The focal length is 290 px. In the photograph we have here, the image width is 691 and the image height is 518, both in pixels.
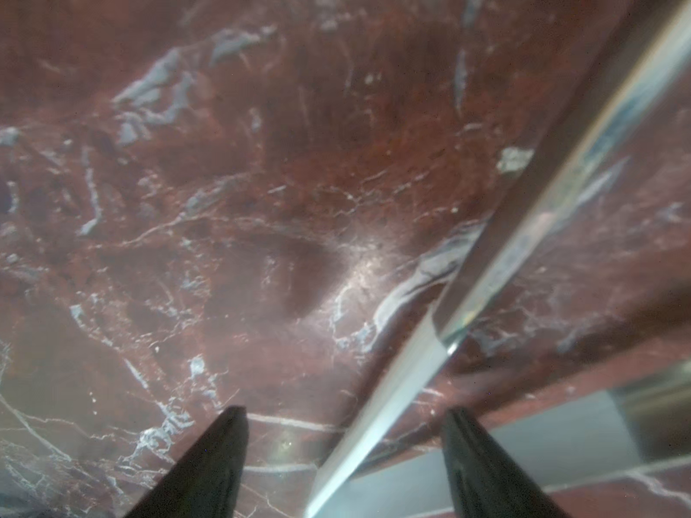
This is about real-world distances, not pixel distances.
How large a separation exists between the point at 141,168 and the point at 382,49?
0.269 feet

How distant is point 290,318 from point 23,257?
12.7cm

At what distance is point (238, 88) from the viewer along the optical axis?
76 millimetres

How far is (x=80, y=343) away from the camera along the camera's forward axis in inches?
6.07

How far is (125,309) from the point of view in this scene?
132 mm

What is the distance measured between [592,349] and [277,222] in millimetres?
106

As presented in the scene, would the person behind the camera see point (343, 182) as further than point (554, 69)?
Yes

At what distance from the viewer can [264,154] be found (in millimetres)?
83

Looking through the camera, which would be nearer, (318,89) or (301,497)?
(318,89)

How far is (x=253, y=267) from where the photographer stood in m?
0.104

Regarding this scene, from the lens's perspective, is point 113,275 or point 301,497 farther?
point 301,497

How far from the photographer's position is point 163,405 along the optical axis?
16.6 centimetres

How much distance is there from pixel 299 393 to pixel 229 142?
0.339 feet

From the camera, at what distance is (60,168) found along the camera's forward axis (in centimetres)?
10.1

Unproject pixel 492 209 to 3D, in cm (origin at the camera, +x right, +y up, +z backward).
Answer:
(3.9, 1.3, -7.8)

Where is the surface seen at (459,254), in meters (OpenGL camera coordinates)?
(0.033, 0.001, -0.086)

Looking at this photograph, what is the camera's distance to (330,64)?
0.069 metres
